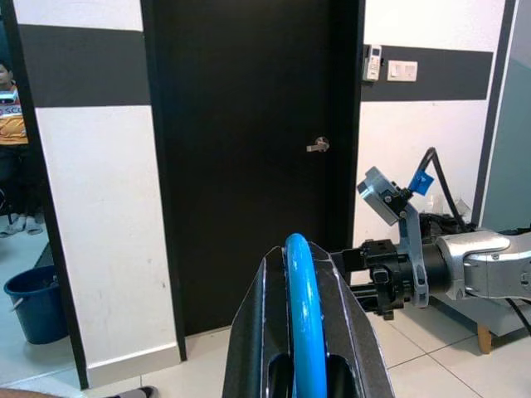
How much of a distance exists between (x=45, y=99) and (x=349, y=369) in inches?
44.77

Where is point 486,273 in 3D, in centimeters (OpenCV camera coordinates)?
(19.9, 7.0, 29.6)

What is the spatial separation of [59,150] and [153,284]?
530 mm

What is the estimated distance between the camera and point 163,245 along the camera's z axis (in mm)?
1179

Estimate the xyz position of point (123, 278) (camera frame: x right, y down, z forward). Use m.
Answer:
(-0.479, 0.279, 1.135)

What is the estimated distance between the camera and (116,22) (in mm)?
965

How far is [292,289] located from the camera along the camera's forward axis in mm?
75

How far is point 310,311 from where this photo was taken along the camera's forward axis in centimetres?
6.9

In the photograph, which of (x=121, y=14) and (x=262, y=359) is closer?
(x=262, y=359)

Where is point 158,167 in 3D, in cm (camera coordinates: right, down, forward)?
(-35.1, -9.7, 111.7)

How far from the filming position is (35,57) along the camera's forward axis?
920 mm

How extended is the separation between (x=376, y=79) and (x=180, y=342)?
1225 mm

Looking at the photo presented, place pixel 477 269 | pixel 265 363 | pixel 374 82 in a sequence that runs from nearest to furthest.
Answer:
pixel 265 363 → pixel 477 269 → pixel 374 82

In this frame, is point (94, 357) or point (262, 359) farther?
point (94, 357)

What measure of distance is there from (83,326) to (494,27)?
198.0 cm

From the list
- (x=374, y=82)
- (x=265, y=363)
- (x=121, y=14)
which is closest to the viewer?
(x=265, y=363)

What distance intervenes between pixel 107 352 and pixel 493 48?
1.961 meters

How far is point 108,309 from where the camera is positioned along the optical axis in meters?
1.127

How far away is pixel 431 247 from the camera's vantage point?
319 millimetres

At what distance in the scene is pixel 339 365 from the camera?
6.6 cm

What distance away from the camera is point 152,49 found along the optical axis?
1.011 metres

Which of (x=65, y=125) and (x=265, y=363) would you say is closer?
(x=265, y=363)

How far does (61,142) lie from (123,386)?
2.729ft
